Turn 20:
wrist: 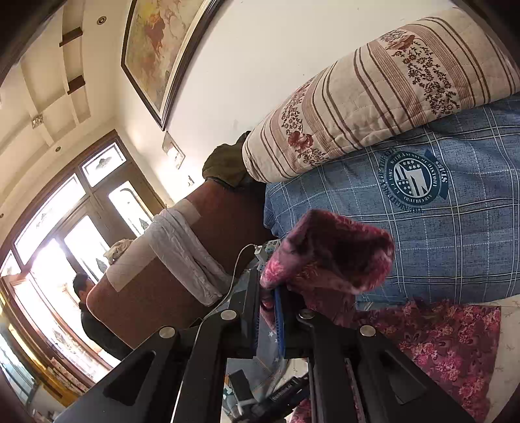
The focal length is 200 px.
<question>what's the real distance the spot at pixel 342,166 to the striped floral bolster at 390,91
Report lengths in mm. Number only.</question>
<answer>236</answer>
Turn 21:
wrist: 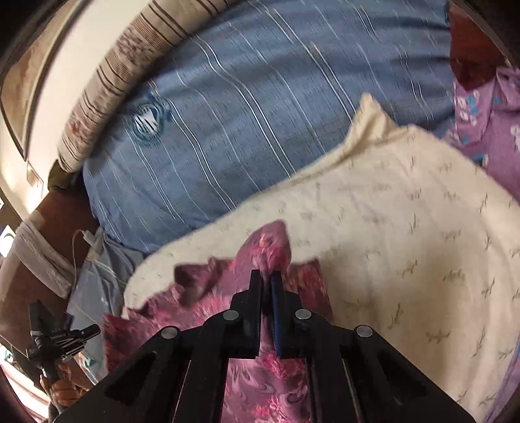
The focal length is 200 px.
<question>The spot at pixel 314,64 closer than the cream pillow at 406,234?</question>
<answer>No.</answer>
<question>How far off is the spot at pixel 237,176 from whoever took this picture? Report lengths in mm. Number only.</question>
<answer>401</answer>
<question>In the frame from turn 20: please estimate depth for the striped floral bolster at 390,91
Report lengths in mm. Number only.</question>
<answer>208</answer>
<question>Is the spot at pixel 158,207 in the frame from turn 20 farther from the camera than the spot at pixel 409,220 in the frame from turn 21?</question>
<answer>Yes.</answer>
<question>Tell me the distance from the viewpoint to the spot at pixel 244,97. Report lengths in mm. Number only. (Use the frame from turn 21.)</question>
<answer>326</answer>
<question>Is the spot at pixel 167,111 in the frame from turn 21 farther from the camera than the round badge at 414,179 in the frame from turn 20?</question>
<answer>Yes.</answer>
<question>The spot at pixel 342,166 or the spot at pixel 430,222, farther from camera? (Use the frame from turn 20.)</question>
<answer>spot at pixel 342,166</answer>
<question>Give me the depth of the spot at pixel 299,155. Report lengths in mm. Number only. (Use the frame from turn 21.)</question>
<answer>353</answer>
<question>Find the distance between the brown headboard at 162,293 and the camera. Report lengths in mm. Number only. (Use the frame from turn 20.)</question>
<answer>596</answer>
